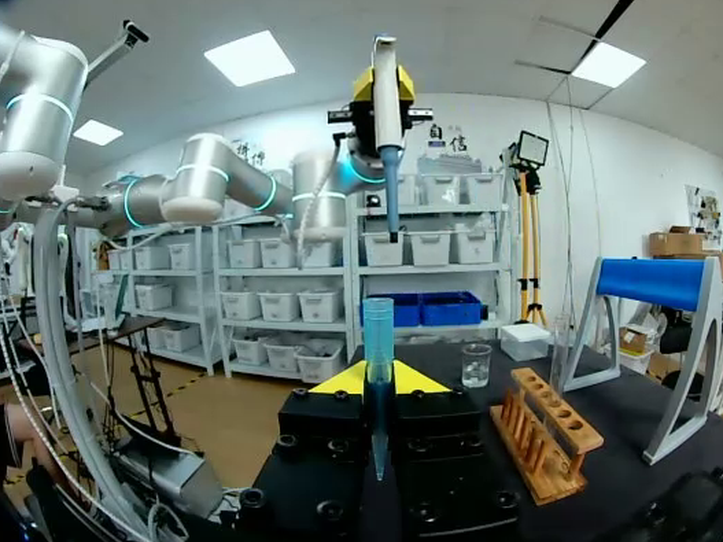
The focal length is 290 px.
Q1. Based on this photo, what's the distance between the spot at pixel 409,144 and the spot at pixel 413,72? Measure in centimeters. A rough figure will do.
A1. I get 70 centimeters.

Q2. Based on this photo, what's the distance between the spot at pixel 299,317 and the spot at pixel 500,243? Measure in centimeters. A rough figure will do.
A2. I get 177 centimeters.

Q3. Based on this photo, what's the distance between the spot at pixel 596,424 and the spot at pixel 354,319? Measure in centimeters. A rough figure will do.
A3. I get 182 centimeters.

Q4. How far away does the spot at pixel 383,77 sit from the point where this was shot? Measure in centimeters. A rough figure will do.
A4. About 23 centimeters.

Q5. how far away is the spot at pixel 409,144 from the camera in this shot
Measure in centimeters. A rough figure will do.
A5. Looks like 246 centimeters.

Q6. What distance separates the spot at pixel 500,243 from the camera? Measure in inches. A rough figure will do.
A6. Roughly 88 inches from the viewpoint.

